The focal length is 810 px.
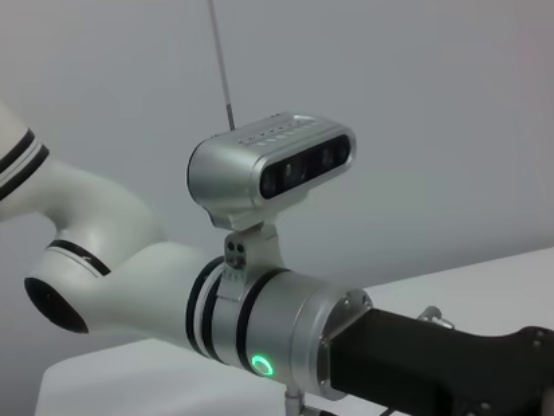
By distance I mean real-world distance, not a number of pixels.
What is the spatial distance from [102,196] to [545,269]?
518 millimetres

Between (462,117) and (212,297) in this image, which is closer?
(212,297)

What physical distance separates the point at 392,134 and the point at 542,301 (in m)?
0.23

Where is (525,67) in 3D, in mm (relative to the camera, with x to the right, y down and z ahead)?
(269, -152, 892)

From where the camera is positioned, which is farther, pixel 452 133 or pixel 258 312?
pixel 452 133

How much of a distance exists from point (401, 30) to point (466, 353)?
0.52m

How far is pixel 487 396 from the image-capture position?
379mm

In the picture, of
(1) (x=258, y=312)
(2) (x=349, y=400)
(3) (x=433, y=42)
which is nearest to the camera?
(1) (x=258, y=312)

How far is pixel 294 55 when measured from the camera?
0.84m

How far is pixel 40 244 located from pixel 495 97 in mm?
506

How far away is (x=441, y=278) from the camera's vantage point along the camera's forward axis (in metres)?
0.89

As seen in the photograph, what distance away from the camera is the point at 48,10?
780 millimetres

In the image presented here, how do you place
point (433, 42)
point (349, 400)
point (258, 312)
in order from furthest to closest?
point (433, 42)
point (349, 400)
point (258, 312)

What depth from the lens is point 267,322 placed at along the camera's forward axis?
0.45 meters

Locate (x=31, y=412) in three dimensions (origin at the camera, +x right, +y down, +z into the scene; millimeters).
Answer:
(-256, 214, 846)

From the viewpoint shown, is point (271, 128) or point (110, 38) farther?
point (110, 38)

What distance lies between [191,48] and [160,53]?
0.102 ft

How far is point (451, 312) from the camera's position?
780mm

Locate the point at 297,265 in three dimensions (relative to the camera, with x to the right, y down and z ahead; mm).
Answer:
(22, 62, 886)

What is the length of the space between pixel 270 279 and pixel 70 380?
36.8 cm

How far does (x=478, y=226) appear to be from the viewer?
919mm

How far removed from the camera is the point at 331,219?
2.896 feet

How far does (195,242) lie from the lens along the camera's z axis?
0.86 metres
